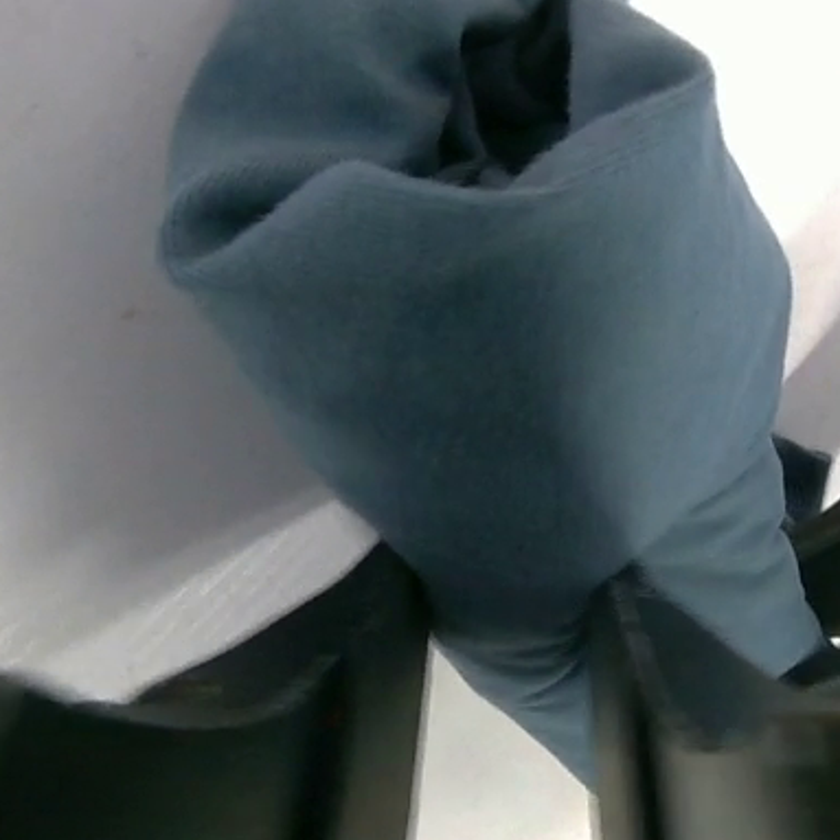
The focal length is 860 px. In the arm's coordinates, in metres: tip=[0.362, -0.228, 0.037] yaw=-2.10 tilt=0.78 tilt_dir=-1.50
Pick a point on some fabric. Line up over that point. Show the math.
Fabric: at (466, 222)
Going straight down, the gripper lands at: (427, 474)
Error right in the image: about -0.023 m (measured in the arm's xy plane; from this camera angle, the point appears right of the landing spot)
Error up in the image: about 0.062 m
Image right, in the arm's axes = (cos(yaw), sin(yaw)) = (cos(-2.10), sin(-2.10)) = (-0.505, -0.863)
Image up, in the arm's axes = (-sin(yaw), cos(yaw)) = (0.863, -0.505)
Move = error right * image right + error up * image up = -0.023 * (-0.505, -0.863) + 0.062 * (0.863, -0.505) = (0.065, -0.011) m
New position = tip + move = (0.362, -0.228) + (0.065, -0.011) = (0.427, -0.239) m
Length of the move = sqrt(0.065^2 + (-0.011)^2) = 0.066 m
Lined up before the move (within 0.02 m)? 0.066 >= 0.02, so no
